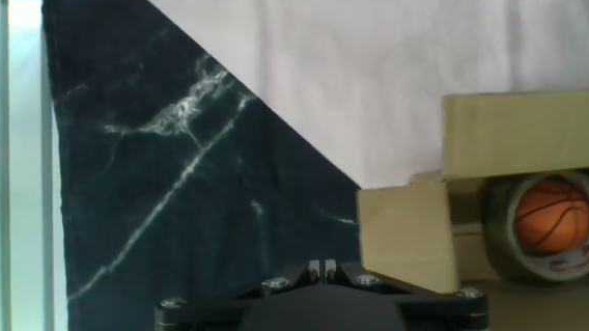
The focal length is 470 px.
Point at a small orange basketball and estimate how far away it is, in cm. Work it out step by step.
Location: (554, 213)
Edges: (539, 182), (564, 250)
Apparent span = √((564 − 539)² + (250 − 182)²) = 72 px
Actual span ≈ 5.7 cm
Depth = focal length × actual span ÷ apparent span = 470 × 5.7 ÷ 72 = 37.2 cm
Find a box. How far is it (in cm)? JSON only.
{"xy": [533, 132], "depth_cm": 27.3}
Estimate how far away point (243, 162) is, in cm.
43.1
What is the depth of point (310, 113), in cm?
43.2
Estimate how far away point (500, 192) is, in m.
0.388
